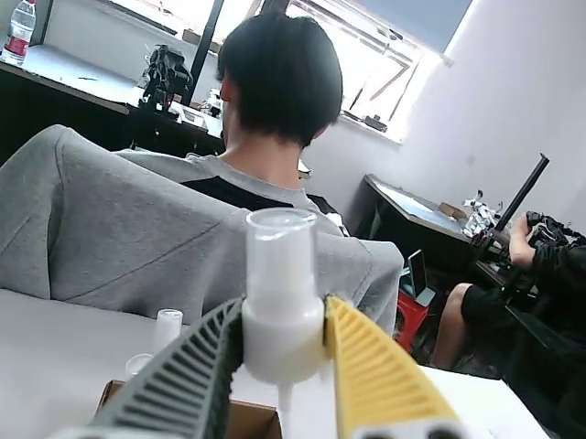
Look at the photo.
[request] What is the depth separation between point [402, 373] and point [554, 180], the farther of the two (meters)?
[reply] Approx. 2.62m.
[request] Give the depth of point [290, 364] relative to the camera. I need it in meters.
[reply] Approx. 0.11m.
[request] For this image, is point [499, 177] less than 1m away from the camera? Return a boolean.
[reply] False
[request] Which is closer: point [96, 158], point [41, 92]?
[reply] Point [96, 158].
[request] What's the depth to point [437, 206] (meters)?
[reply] Approx. 2.53m.
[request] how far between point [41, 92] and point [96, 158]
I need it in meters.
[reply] Approx. 1.13m.
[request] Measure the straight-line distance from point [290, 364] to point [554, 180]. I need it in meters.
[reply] Approx. 3.12m.
